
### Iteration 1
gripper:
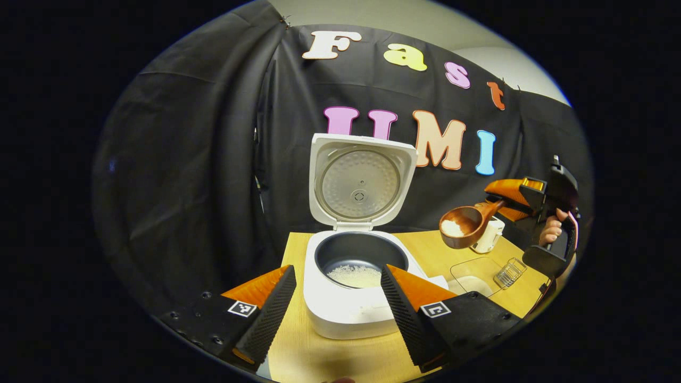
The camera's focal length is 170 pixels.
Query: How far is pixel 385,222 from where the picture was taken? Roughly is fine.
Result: roughly 41 cm
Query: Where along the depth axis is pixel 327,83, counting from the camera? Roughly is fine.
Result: roughly 58 cm
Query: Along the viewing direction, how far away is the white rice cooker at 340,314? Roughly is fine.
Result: roughly 15 cm
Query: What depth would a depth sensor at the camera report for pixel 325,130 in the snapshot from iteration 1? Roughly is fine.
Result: roughly 66 cm
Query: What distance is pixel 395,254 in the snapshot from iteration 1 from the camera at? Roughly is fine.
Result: roughly 35 cm

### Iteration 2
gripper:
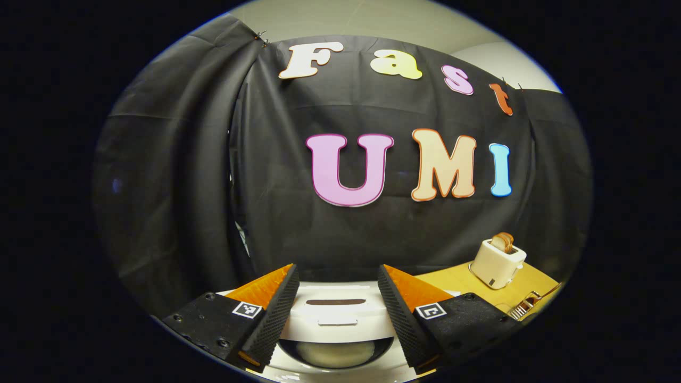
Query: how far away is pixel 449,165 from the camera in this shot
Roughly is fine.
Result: roughly 53 cm
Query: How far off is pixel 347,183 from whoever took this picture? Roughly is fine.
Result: roughly 59 cm
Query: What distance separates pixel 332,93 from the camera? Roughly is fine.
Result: roughly 52 cm
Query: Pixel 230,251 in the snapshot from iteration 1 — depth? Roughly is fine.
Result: roughly 51 cm
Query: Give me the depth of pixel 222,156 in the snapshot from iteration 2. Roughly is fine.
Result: roughly 44 cm
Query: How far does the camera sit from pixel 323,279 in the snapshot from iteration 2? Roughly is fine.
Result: roughly 62 cm
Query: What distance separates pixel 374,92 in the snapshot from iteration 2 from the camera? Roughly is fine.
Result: roughly 51 cm
